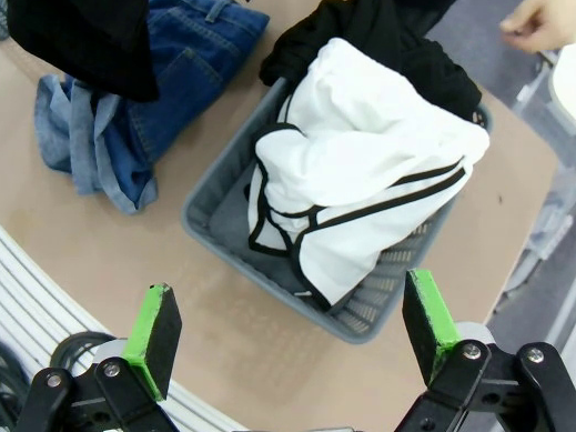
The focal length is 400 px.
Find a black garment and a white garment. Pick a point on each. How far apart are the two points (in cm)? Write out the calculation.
Black garment: at (365, 19), depth ≈ 40.7 cm
White garment: at (360, 160), depth ≈ 37.9 cm
Gap across the image ≈ 15.5 cm
Depth gap = 40.7 − 37.9 = 2.8 cm
Distance = √(gap across the image² + depth gap²) = √(15.5² + 2.8²) = 15.8 cm
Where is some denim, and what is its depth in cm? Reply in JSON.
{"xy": [103, 138], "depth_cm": 41.8}
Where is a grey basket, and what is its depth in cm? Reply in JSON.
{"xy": [360, 318], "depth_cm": 41.6}
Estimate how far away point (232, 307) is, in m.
0.470
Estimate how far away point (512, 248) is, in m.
0.540
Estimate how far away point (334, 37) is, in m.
0.414
